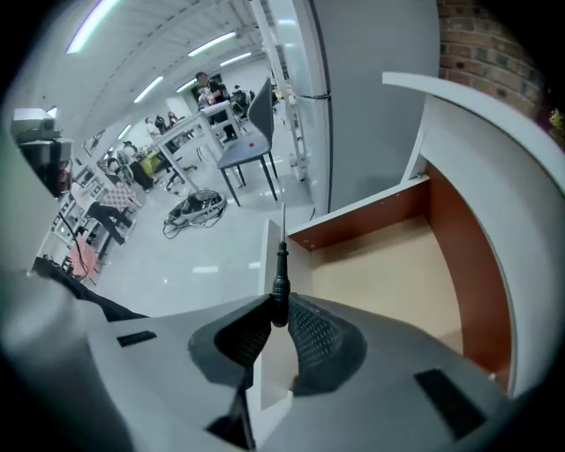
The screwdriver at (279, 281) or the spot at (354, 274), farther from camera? spot at (354, 274)
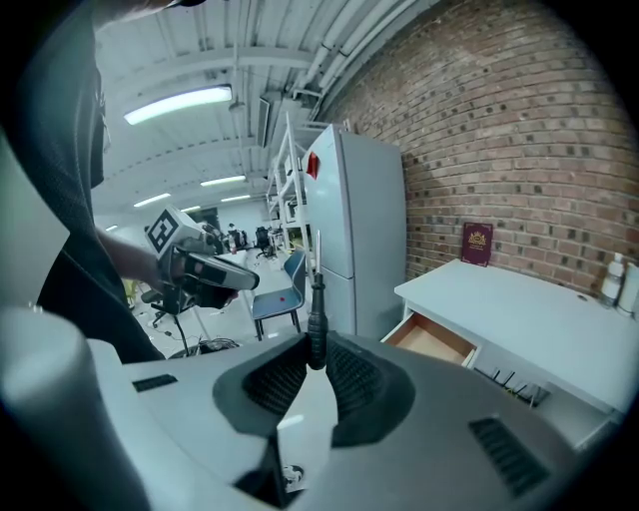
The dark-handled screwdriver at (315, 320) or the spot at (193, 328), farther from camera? spot at (193, 328)
